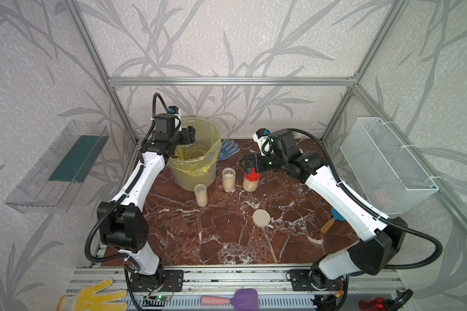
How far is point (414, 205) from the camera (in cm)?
66.8
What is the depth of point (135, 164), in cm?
112.0
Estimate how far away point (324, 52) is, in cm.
88.0
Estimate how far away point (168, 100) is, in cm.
106.0
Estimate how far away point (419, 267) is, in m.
0.439
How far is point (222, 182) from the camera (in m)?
0.972
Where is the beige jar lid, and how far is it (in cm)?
(261, 218), 89.6 cm
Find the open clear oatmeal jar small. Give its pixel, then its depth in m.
(201, 194), 0.874 m
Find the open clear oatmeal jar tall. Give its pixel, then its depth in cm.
(228, 173), 97.9 cm
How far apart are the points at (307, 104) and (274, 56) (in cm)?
35.2
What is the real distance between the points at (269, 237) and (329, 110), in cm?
77.8
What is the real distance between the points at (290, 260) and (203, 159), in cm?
54.1
